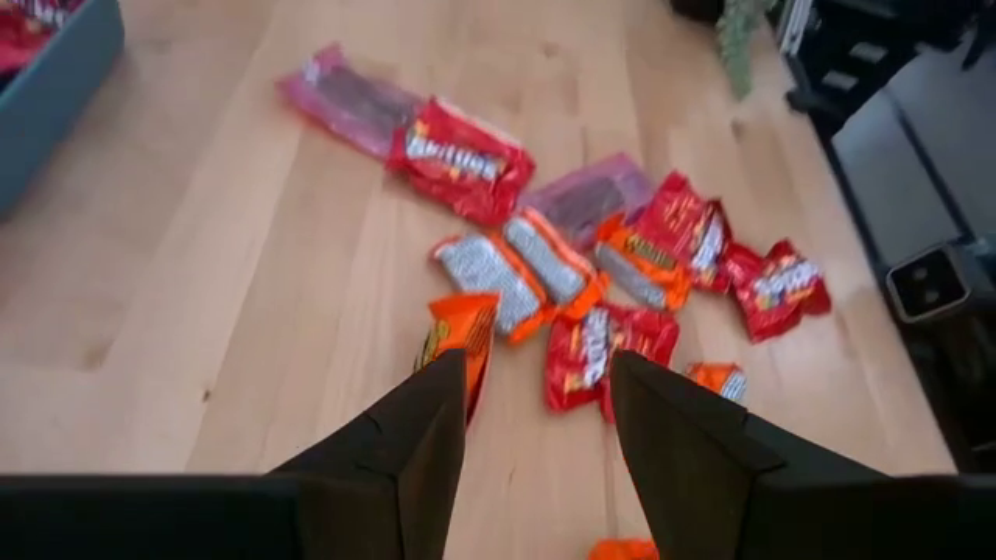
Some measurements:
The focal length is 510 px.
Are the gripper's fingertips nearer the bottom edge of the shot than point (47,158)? Yes
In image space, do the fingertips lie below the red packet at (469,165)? Yes
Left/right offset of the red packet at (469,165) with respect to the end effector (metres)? Left 0.032 m
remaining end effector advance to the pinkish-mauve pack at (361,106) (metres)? 0.252 m
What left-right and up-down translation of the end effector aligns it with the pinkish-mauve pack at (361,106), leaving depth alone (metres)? Left 0.103 m / up 0.053 m
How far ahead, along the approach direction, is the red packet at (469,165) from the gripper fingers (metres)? 0.226 m
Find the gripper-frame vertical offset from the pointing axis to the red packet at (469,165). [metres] Up 0.018 m
